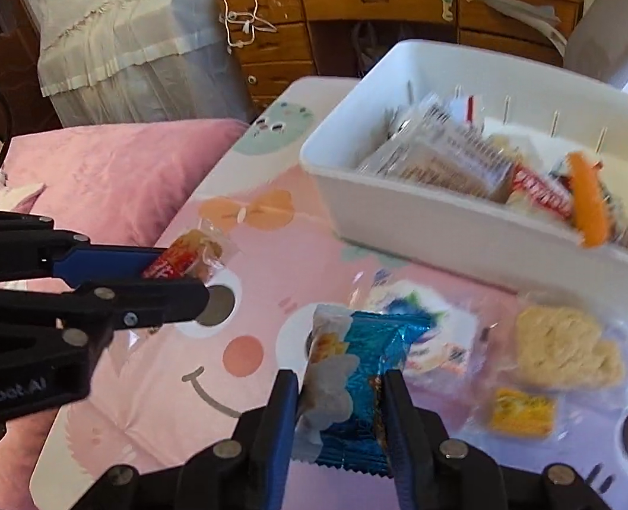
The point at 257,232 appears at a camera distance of 13 inches.
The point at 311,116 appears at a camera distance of 18 inches.
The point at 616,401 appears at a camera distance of 7 inches.
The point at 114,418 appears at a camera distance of 10 inches.
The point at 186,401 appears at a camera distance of 10 inches.
